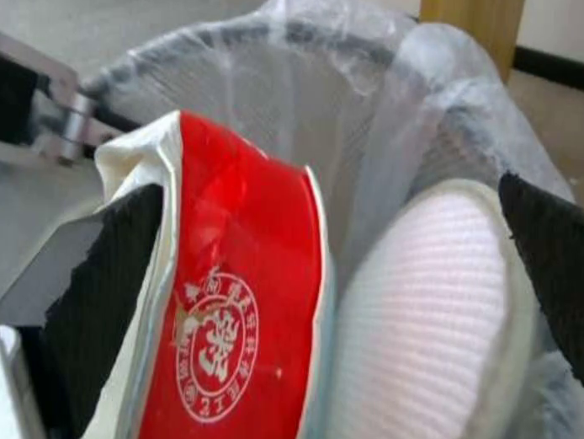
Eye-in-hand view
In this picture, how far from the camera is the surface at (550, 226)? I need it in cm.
10.0 centimeters
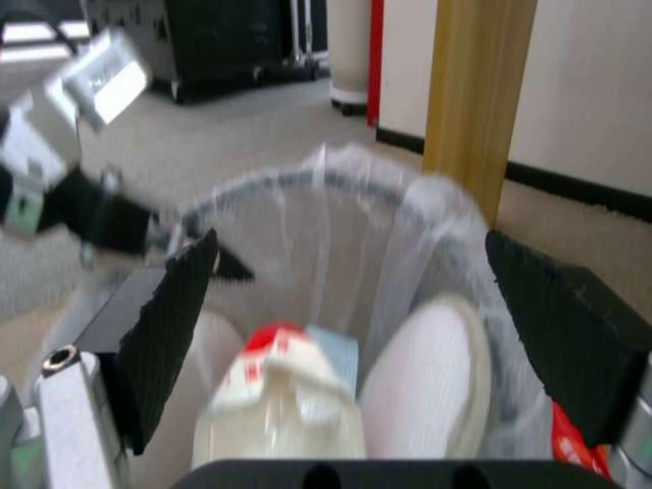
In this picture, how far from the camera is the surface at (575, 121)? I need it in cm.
89.9 centimeters
